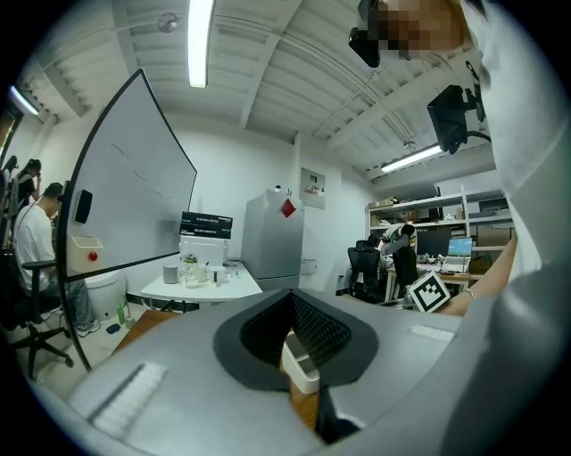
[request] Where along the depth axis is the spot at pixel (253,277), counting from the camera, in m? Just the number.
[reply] 1.21
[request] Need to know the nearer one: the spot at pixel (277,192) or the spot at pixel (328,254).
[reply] spot at pixel (277,192)
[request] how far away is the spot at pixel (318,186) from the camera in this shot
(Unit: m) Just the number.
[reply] 2.09
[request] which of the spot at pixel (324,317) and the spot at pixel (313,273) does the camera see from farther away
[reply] spot at pixel (313,273)
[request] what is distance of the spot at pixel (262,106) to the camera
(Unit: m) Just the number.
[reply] 1.62
